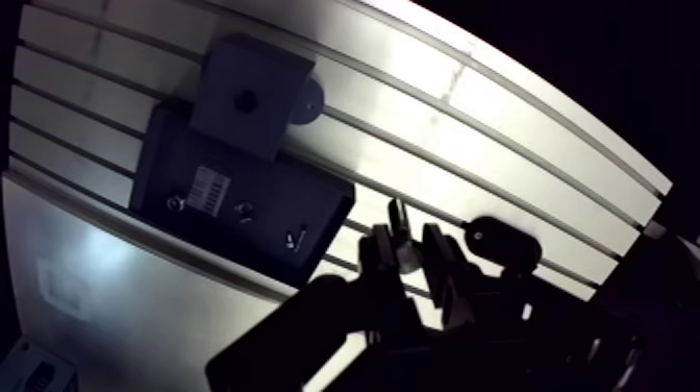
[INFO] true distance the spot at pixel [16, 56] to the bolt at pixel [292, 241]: 40.1 cm.
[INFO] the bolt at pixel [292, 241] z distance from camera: 41.8 cm.
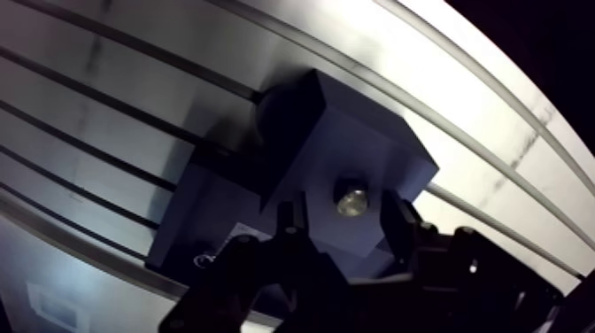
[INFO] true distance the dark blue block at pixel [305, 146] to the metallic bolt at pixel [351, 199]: 3.7 cm.
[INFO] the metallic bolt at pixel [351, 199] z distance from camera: 17.6 cm.
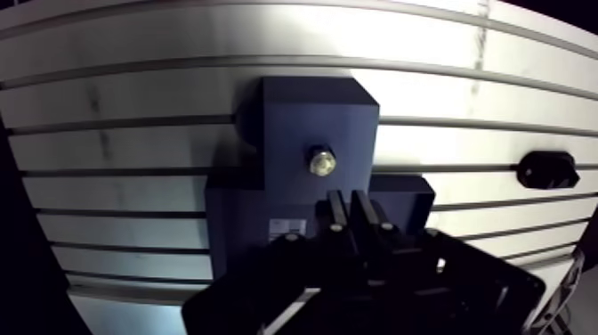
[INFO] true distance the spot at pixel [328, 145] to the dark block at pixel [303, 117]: 2.6 cm.
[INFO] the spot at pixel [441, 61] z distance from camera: 26.5 cm.
